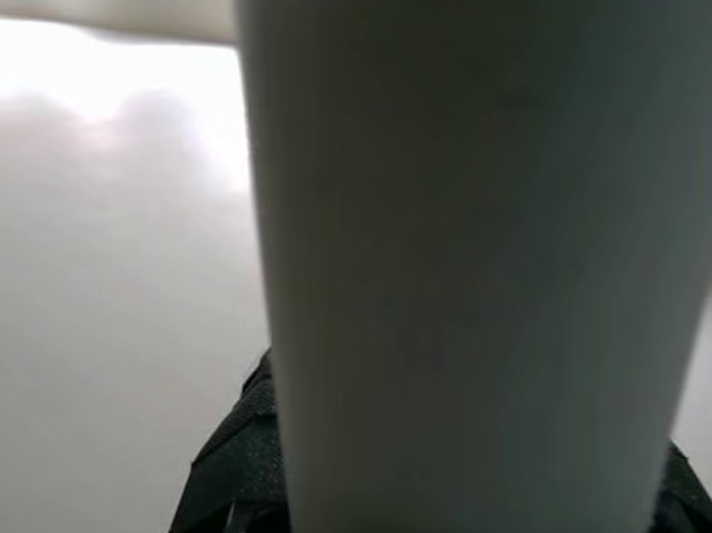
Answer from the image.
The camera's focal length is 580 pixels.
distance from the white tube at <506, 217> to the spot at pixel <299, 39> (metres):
0.023
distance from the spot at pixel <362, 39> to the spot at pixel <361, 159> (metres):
0.010
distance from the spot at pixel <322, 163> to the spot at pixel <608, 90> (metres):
0.024
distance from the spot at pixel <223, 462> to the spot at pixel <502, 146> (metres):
0.047
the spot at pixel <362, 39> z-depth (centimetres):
4.6
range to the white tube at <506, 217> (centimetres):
4.8
